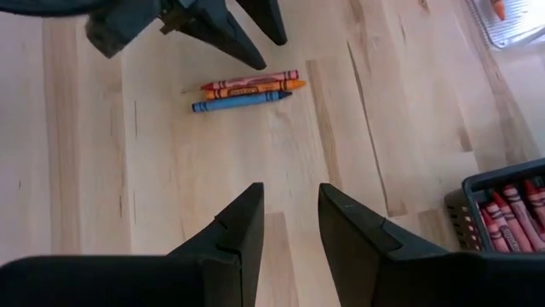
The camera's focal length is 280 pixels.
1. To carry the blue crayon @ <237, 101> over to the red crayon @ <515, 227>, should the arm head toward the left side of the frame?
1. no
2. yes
1
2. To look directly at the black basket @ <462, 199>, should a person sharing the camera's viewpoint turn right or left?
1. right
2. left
1
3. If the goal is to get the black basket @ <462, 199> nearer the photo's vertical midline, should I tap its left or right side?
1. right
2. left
1
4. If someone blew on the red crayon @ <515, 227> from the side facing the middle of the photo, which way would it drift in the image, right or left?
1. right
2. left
1
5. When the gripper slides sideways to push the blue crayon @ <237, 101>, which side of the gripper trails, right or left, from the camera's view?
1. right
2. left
1
